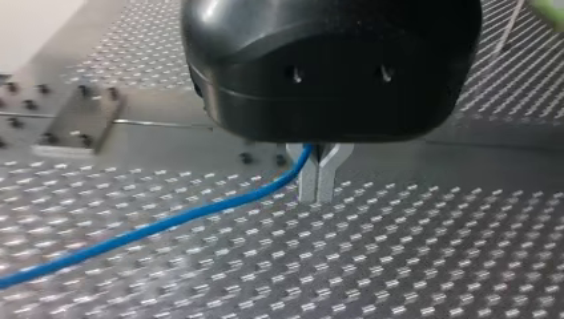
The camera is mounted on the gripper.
- quick q: pixel (x=28, y=47) under 90 cm from the cam? Answer yes or no.
- Yes.
- Estimate depth: pixel (x=85, y=20). In cm, please.
- About 55.0 cm.
- which is nearer, pixel (x=379, y=154) or pixel (x=237, y=283)
- Pixel (x=237, y=283).
- How far away from the viewer does pixel (x=71, y=200) sit, in cm?
- About 30.8 cm.
- Looking at this photo, what's the depth of pixel (x=341, y=261), in cm?
- About 29.2 cm.
- Calculate the distance from pixel (x=237, y=283) to pixel (x=341, y=261). In cm, please.
- About 7.6 cm.
